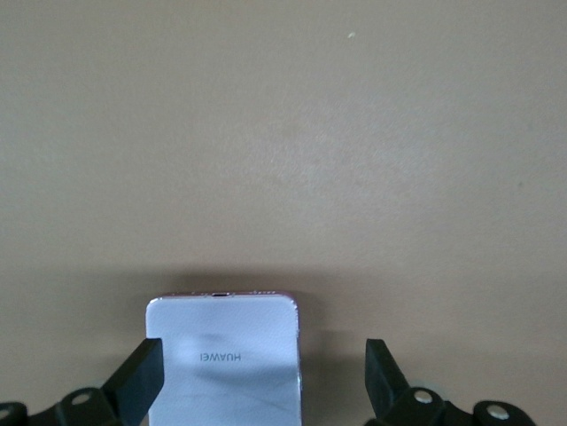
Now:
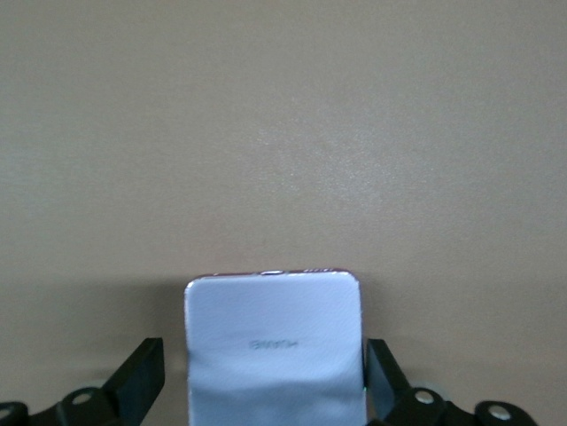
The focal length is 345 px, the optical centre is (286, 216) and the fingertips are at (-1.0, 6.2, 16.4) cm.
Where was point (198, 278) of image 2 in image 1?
[158, 296]
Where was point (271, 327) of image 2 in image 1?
[219, 342]
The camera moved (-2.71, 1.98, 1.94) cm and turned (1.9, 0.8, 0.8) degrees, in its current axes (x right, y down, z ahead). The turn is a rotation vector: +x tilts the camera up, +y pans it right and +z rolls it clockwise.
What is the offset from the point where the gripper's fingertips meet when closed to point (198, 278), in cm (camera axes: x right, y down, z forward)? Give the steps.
In image 1: (158, 296)
Lens distortion: small
With the camera's turn undone = (158, 296) rotated by (-1.9, -0.8, -0.8) degrees = (153, 310)
Parallax in x = 153 - 198 = -45 px
Pixels from centre = 153 - 286 = -133 px
Depth = (focal length * move right - pixels from centre * move ahead) / parallax = (345 * (-2.71) - (-133) * 1.94) / (-45) = (-934.95 - (-258.02)) / (-45) = -676.93 / (-45) = 15.0 cm
Right of the camera = (x - centre x) * depth / focal length = (198 - 286) * 15.0 / 345 = -3.8 cm
Down from the camera = (y - centre y) * depth / focal length = (278 - 216) * 15.0 / 345 = 2.7 cm
Offset = (right, down, depth) - fingertips = (-3.8, 2.7, 15.0) - (-1.0, 6.2, 16.4) = (-2.8, -3.5, -1.4) cm
If I closed now, would that point be between the fingertips? no
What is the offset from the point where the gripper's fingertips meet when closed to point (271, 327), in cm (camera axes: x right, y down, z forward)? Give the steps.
In image 1: (219, 342)
Lens distortion: small
With the camera's turn undone = (219, 342) rotated by (-1.9, -0.8, -0.8) degrees = (215, 356)
Parallax in x = 215 - 271 = -56 px
Pixels from centre = 215 - 286 = -71 px
Depth = (focal length * move right - pixels from centre * move ahead) / parallax = (345 * (-2.71) - (-71) * 1.94) / (-56) = (-934.95 - (-137.74)) / (-56) = -797.21 / (-56) = 14.2 cm
Right of the camera = (x - centre x) * depth / focal length = (271 - 286) * 14.2 / 345 = -0.6 cm
Down from the camera = (y - centre y) * depth / focal length = (327 - 216) * 14.2 / 345 = 4.6 cm
Offset = (right, down, depth) - fingertips = (-0.6, 4.6, 14.2) - (-1.0, 6.2, 16.4) = (0.4, -1.6, -2.2) cm
If I closed now, would that point be between the fingertips? no
